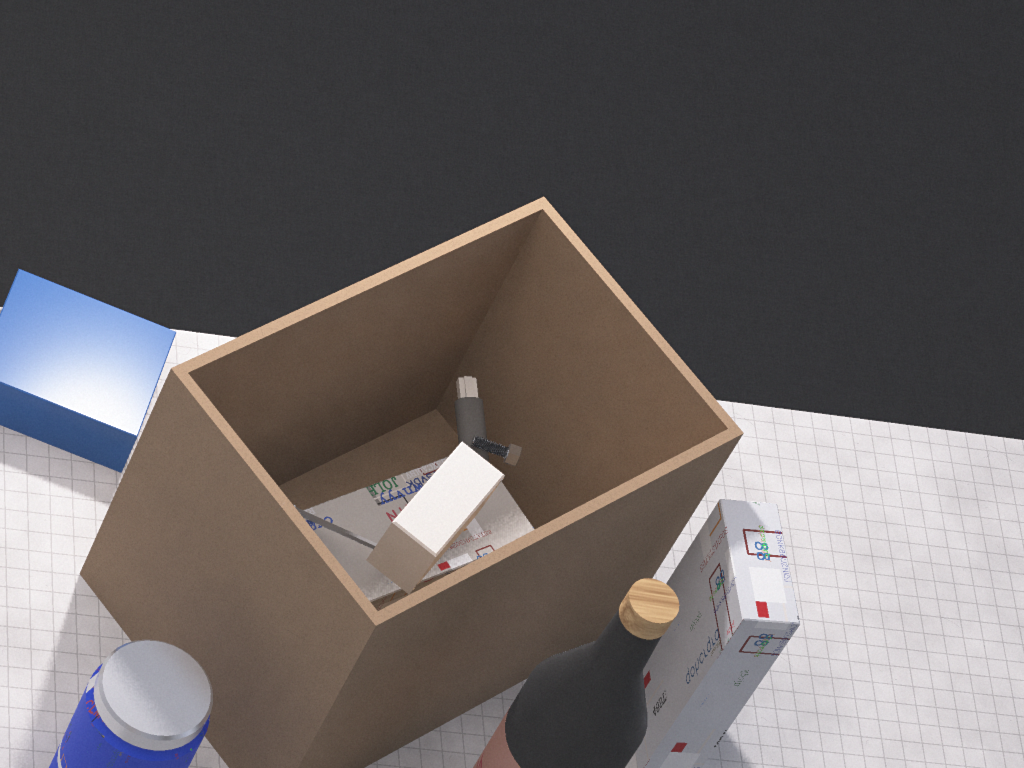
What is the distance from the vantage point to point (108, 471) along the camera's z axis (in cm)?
271.7

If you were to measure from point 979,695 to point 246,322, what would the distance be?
40.84 inches

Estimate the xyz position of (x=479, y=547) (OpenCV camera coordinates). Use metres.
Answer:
(-0.020, 0.102, 2.687)

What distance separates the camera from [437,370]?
109.17 inches

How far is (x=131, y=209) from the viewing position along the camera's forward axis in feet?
12.21

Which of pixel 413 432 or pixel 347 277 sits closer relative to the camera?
pixel 413 432

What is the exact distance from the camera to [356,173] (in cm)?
383.0

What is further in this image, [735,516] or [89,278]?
[89,278]

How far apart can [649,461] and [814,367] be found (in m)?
1.21

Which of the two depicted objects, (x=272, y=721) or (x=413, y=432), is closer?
(x=272, y=721)

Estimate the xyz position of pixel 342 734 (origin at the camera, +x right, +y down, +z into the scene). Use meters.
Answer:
(-0.101, 0.209, 2.561)

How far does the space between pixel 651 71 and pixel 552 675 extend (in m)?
1.62

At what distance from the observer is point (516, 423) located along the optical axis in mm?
2769

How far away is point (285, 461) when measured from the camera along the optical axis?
2.72 m

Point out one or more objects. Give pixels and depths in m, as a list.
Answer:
- bolt [498, 449]: 2.711 m
- box [77, 370]: 2.703 m

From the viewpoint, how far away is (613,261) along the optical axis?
3868mm

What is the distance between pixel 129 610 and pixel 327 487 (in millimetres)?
187

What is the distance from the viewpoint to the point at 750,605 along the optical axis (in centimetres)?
258.1
